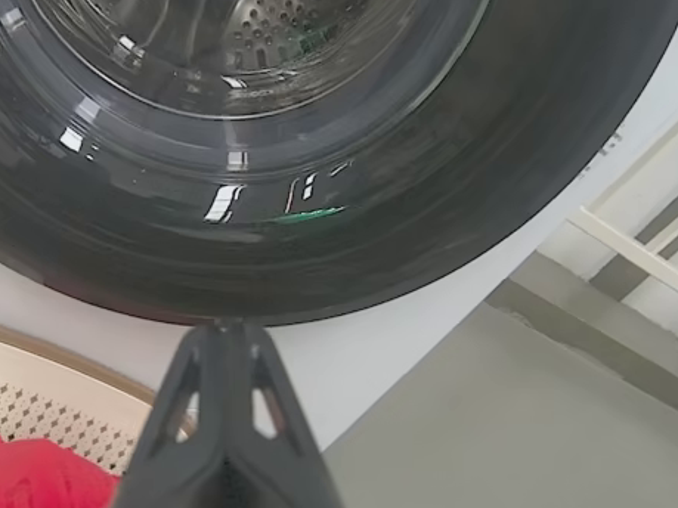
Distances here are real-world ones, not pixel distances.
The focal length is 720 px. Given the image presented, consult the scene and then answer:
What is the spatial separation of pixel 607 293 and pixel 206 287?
166.8 cm

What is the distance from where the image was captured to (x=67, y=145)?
0.446m

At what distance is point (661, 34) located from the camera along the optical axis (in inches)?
16.71

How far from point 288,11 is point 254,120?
77mm

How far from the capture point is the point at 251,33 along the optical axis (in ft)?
1.557

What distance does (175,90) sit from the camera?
0.490 meters

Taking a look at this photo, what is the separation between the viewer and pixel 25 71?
1.425 ft

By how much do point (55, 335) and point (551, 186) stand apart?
378 millimetres

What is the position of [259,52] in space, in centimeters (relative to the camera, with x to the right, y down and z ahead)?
(-5.3, -13.3, 48.1)

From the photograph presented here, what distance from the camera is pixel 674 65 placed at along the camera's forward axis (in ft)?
1.616

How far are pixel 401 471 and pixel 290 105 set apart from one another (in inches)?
25.52

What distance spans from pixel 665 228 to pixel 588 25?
5.079ft

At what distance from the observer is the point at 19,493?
1.497ft

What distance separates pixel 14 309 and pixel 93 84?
18.9 cm

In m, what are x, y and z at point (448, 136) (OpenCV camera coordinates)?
(0.066, -0.071, 0.460)

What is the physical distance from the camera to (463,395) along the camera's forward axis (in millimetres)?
1277

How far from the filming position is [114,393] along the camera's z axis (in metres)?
0.569

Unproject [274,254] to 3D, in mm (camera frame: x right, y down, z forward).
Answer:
(-43, 2, 484)
